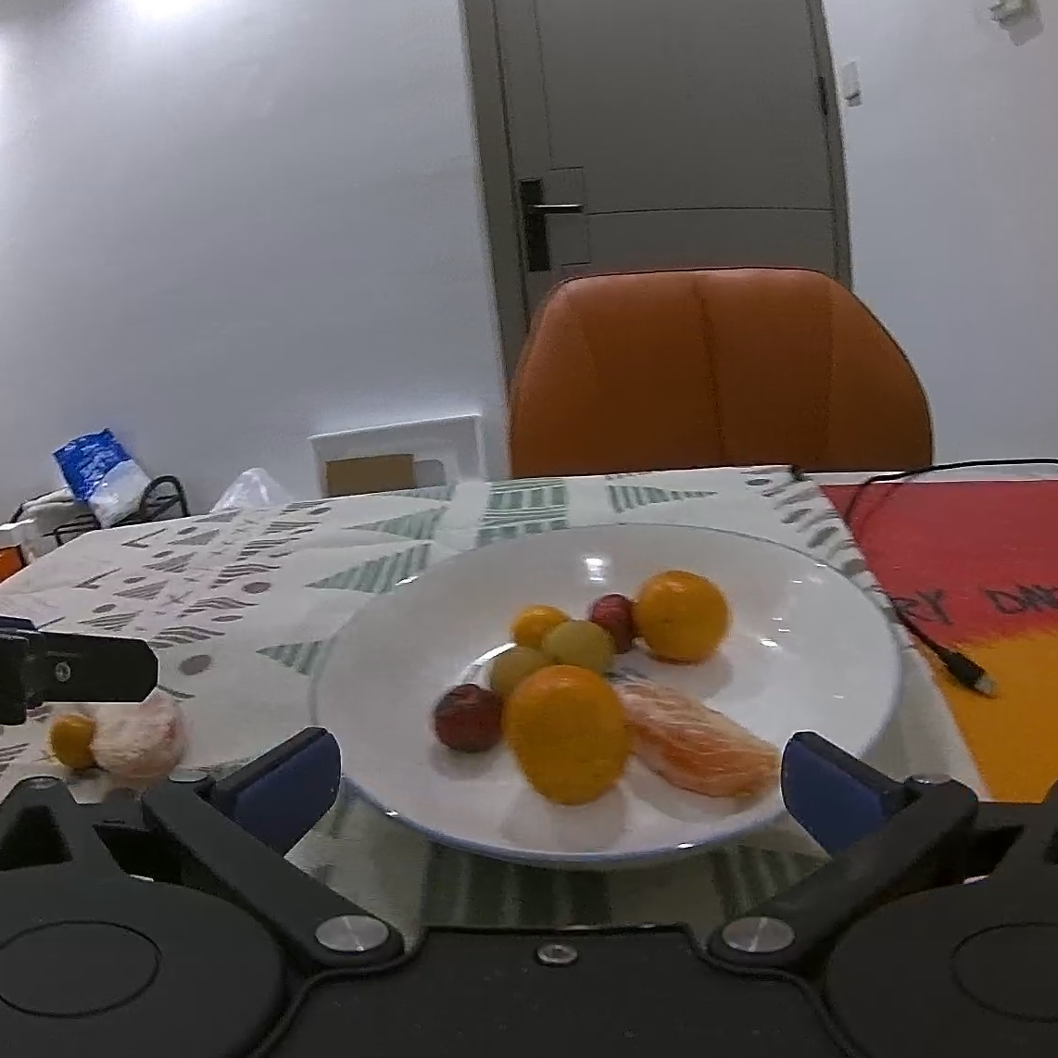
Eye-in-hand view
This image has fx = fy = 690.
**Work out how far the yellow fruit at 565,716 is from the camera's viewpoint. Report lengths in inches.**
The yellow fruit at 565,716 sits about 7.9 in away.

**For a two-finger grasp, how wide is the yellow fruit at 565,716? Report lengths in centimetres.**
3.5 cm or so.

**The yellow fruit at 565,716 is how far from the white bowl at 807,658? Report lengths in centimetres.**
Around 10.2 cm, point to point.

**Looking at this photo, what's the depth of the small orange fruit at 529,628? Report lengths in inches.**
I'd estimate 11.2 in.

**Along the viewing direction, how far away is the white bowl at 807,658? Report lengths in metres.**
The depth is 0.246 m.

